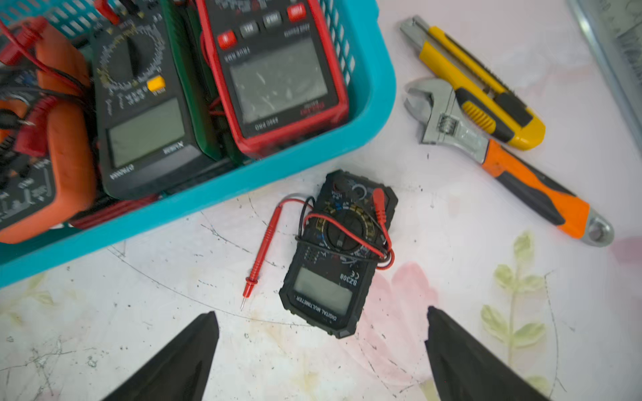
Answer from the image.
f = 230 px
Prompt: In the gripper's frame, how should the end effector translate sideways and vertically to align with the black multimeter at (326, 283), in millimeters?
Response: right 6 millimeters, then down 49 millimeters

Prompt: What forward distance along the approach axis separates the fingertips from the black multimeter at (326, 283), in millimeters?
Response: 69 millimeters

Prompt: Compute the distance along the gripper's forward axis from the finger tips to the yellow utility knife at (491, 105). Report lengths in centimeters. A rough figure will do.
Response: 15 centimeters

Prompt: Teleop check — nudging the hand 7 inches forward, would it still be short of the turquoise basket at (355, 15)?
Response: no

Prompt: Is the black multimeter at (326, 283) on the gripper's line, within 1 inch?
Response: no

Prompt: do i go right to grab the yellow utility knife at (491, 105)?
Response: yes

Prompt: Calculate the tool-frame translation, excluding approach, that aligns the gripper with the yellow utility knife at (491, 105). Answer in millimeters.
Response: right 152 millimeters, then up 67 millimeters

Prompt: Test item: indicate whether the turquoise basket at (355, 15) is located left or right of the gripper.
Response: right

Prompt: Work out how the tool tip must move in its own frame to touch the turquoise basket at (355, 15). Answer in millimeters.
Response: right 20 millimeters, then up 117 millimeters, then forward 95 millimeters

